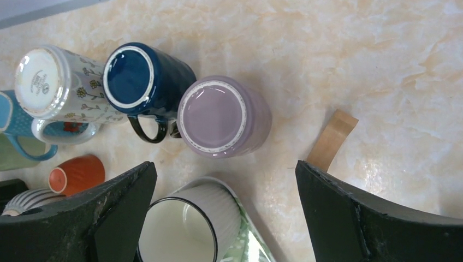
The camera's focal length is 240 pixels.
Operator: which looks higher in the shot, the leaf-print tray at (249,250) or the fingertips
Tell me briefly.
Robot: The fingertips are higher in the shot.
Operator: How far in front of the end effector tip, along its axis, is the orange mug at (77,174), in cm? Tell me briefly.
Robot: 9.6 cm from the fingertips.
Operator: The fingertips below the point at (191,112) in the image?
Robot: Yes.
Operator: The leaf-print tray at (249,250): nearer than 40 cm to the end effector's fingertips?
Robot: yes
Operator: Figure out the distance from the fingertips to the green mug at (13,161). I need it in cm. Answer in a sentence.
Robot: It measures 42.9 cm.
